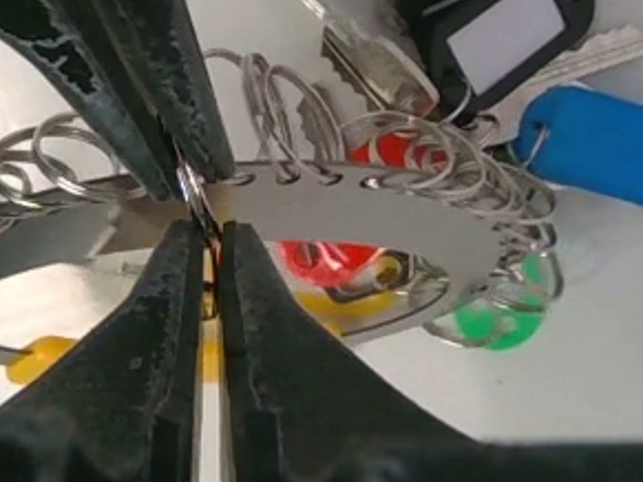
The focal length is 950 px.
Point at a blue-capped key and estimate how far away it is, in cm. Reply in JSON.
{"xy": [608, 144], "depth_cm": 21.4}
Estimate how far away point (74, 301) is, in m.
0.231
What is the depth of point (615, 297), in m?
0.231
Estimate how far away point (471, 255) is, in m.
0.191
